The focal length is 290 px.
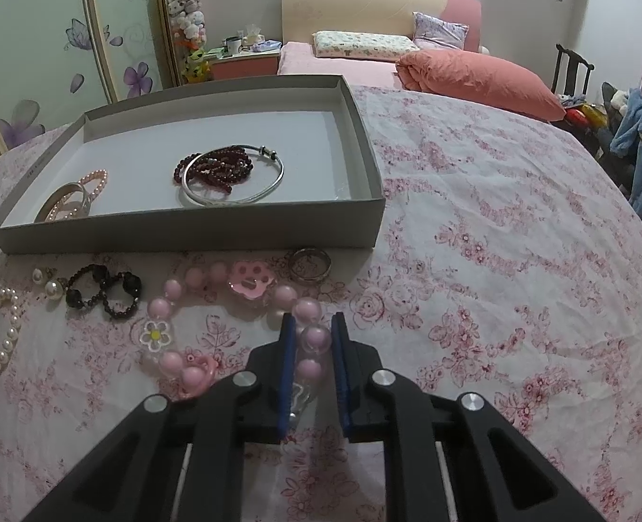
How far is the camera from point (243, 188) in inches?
7.43

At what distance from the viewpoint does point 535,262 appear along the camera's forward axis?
15.7cm

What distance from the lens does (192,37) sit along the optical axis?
1401 millimetres

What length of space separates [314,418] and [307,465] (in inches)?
0.82

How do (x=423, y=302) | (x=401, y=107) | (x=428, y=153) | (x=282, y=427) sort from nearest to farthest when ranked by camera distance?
(x=282, y=427)
(x=423, y=302)
(x=428, y=153)
(x=401, y=107)

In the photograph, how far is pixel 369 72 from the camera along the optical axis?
4.048ft

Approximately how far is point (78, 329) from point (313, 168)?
190 millimetres

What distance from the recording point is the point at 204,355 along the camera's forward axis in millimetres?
120

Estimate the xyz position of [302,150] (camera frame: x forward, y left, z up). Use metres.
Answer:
(0.220, 0.015, 0.087)

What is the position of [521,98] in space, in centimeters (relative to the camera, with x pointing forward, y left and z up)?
(83.0, -81.4, 64.2)

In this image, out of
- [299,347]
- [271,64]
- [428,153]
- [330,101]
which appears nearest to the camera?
[299,347]

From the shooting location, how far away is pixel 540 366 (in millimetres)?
115

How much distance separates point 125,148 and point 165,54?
2.117m

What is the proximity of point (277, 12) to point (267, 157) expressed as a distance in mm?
2085

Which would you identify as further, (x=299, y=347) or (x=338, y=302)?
(x=338, y=302)

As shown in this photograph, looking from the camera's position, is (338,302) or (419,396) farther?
(338,302)

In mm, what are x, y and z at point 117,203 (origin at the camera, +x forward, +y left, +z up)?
(183, 157, 43)

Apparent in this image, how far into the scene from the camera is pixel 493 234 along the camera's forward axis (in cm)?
17.2

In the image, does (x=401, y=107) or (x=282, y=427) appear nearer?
(x=282, y=427)

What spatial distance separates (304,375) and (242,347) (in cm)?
3.1

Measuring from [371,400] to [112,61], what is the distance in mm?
1826

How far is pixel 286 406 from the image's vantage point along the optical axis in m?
0.069

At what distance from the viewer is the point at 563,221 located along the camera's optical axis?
0.185 m
